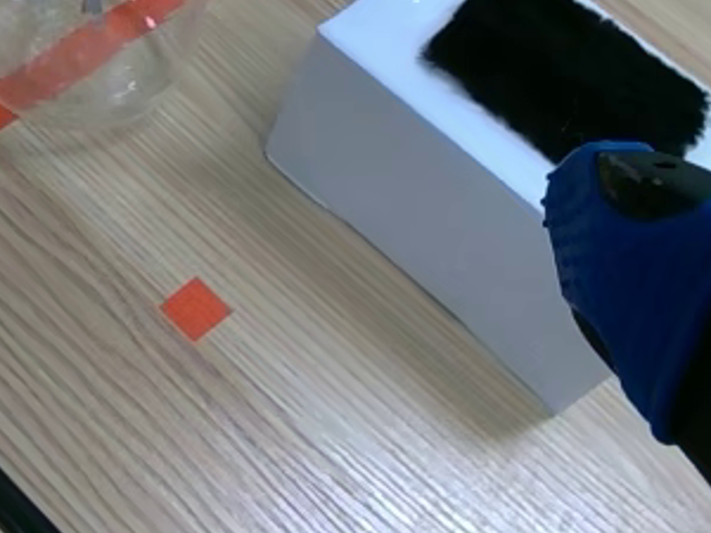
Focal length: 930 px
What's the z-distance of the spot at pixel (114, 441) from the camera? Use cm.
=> about 30.7 cm
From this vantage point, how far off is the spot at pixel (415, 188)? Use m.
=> about 0.339 m
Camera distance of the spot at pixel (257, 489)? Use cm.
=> about 31.5 cm
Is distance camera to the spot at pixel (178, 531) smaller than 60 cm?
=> yes
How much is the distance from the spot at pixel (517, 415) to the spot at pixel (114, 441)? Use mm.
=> about 148 mm
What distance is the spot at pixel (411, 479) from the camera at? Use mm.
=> about 335 mm
